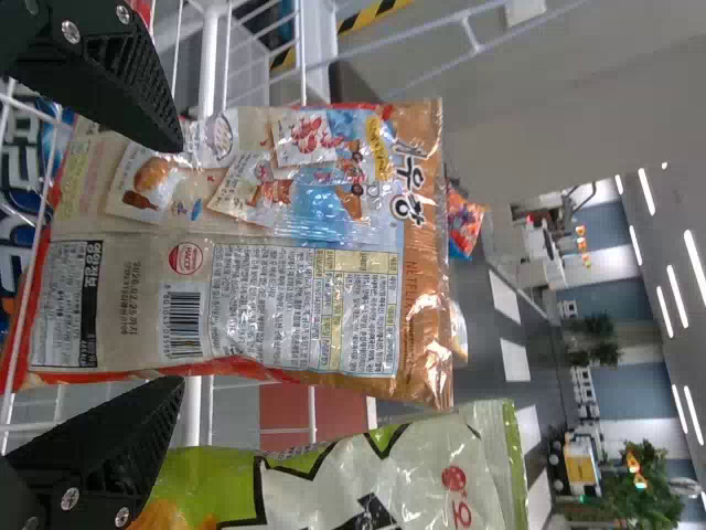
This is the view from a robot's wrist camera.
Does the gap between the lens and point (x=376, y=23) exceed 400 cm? No.
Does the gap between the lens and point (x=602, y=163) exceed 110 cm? Yes.
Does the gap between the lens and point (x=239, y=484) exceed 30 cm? No.
